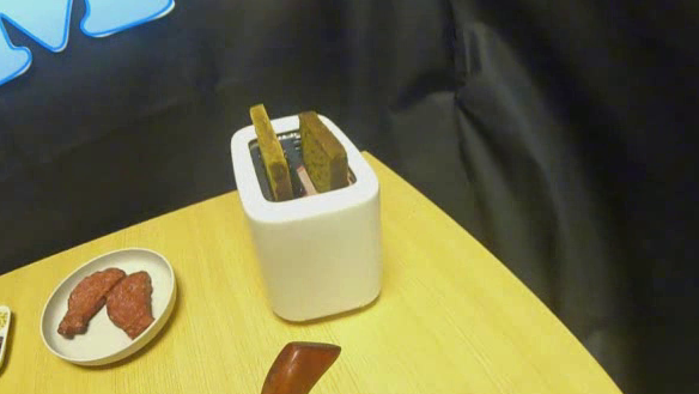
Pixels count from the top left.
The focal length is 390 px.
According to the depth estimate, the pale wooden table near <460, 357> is 334mm from the camera.
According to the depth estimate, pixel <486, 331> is 359mm from the camera.
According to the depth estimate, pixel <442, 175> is 855mm from the camera.
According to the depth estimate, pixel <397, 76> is 762mm from the camera.
